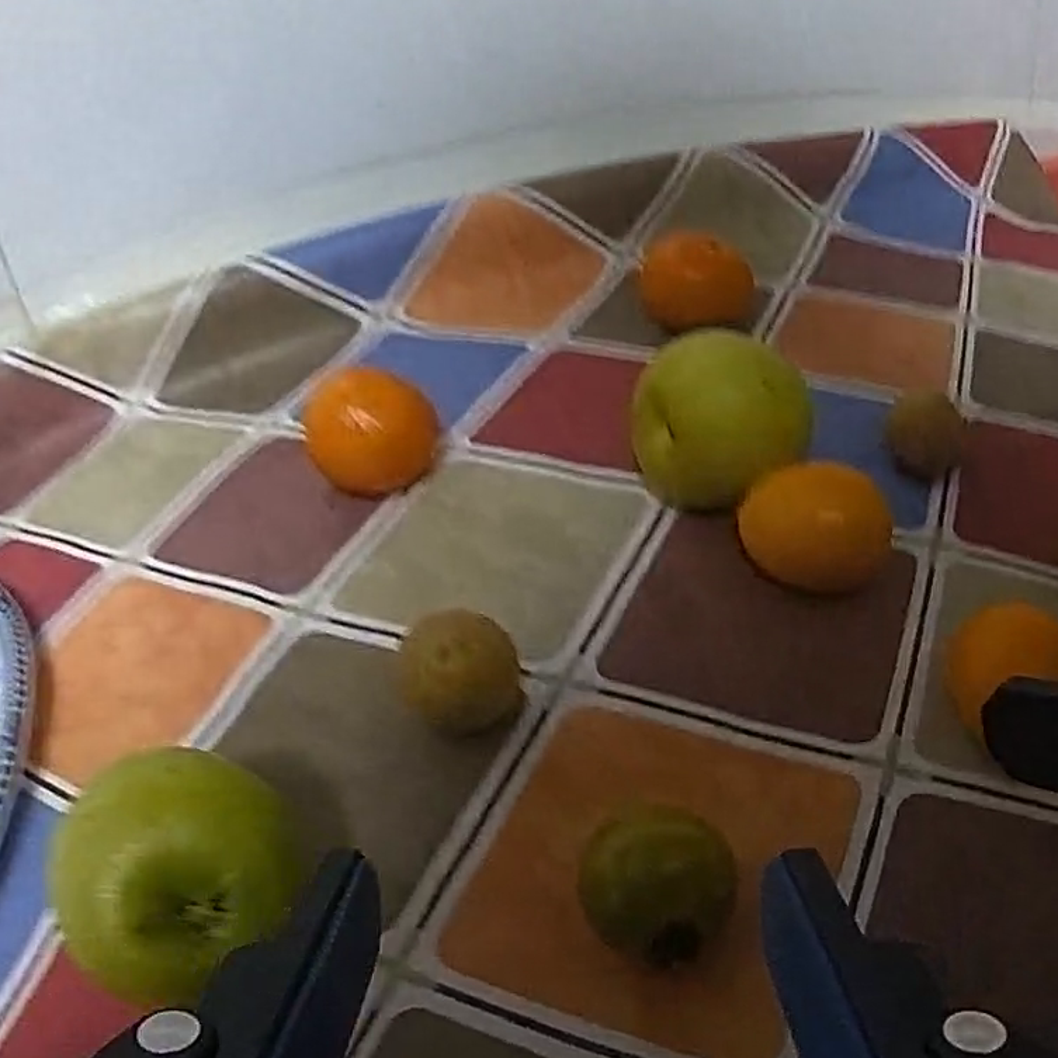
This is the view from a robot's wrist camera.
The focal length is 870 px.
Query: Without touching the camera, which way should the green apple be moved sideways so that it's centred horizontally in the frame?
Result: right
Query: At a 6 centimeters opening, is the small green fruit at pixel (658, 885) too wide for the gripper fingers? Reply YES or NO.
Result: NO
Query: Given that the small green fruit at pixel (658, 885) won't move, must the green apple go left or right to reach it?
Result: right
